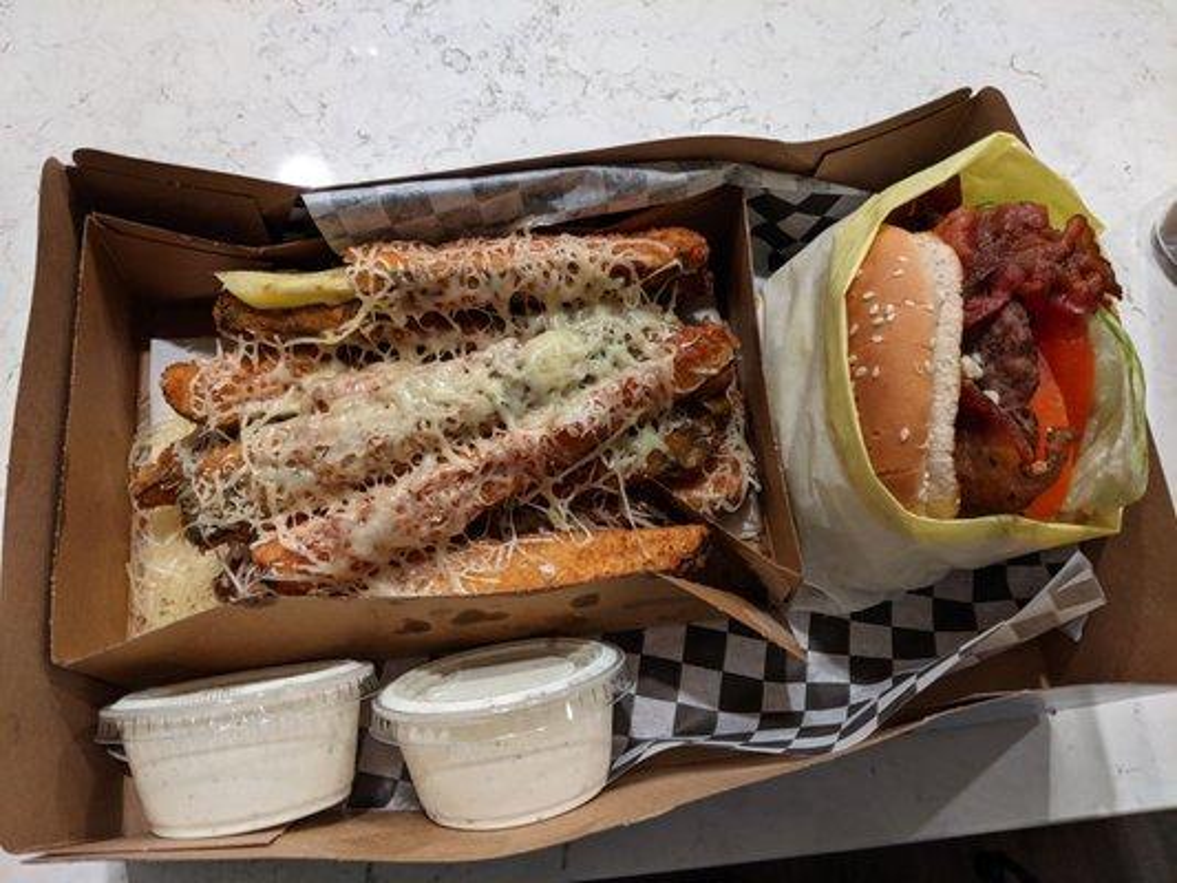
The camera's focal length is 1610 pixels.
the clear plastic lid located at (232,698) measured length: 0.084 metres
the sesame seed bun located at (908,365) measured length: 0.084 metres
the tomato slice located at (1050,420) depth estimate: 0.493 metres
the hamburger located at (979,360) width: 0.093 metres
